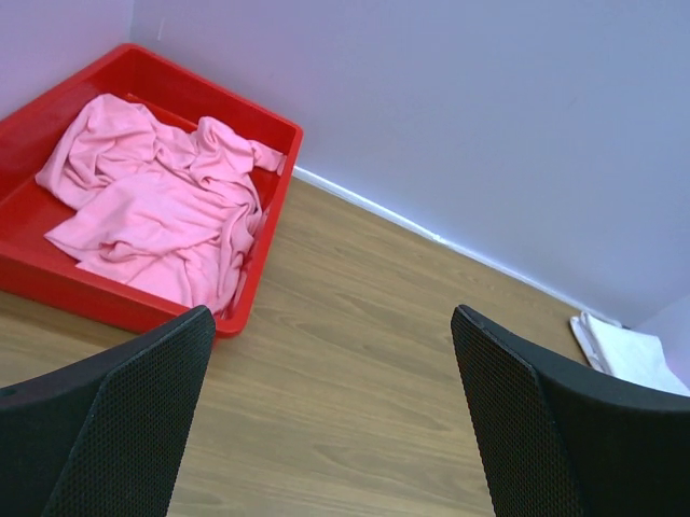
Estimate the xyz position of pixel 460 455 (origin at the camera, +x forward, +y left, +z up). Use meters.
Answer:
(0.515, -0.139, -0.235)

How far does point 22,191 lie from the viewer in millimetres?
466

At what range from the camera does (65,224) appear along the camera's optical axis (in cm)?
45.3

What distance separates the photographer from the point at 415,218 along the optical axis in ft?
2.73

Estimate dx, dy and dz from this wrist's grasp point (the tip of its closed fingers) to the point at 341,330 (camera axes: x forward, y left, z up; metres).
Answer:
(0.409, 0.002, -0.069)

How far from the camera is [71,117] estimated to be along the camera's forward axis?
0.53 meters

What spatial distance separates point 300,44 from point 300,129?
0.414 ft

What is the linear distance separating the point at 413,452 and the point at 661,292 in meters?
0.79

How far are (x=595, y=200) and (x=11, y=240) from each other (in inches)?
35.04

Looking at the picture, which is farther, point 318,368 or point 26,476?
point 318,368

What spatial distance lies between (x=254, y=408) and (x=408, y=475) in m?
0.18

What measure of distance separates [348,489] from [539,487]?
386 millimetres

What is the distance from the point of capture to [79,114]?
539mm

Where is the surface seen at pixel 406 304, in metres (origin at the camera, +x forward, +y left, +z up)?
(0.658, -0.092, -0.063)

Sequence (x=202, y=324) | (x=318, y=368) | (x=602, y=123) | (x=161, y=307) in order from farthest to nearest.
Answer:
(x=602, y=123) → (x=318, y=368) → (x=161, y=307) → (x=202, y=324)

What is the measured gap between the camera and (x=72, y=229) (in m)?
0.45

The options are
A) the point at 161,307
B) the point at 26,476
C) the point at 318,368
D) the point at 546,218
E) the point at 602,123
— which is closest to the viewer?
the point at 26,476

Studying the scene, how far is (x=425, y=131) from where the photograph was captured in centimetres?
71.4

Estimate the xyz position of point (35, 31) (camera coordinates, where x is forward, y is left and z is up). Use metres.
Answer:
(0.429, 0.321, 0.238)

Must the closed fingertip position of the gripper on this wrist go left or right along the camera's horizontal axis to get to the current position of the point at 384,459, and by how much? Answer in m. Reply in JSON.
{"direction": "right", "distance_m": 0.047}

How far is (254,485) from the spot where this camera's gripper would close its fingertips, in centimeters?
30.8

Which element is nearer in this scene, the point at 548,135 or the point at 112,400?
the point at 112,400

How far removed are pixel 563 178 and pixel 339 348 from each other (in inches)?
20.81

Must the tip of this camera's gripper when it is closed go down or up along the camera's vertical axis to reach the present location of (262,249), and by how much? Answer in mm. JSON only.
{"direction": "up", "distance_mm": 35}

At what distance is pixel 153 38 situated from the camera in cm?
64.3

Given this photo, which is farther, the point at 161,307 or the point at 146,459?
the point at 161,307

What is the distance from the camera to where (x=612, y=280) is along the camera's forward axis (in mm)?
919
